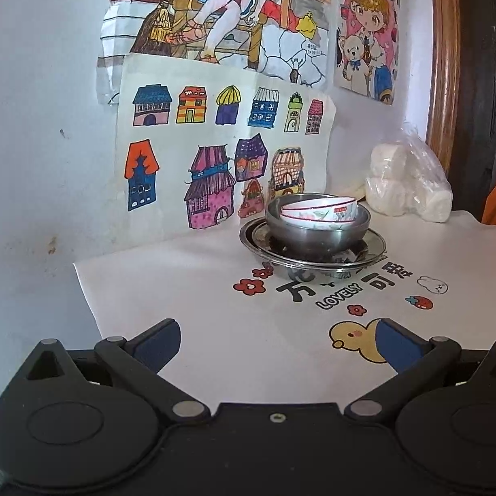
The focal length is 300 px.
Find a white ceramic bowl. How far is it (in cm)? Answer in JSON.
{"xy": [340, 208], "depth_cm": 31.2}
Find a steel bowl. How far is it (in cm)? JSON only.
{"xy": [311, 244], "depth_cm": 32.0}
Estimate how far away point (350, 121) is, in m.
0.558
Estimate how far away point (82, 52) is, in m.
0.215
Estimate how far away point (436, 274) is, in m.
0.363
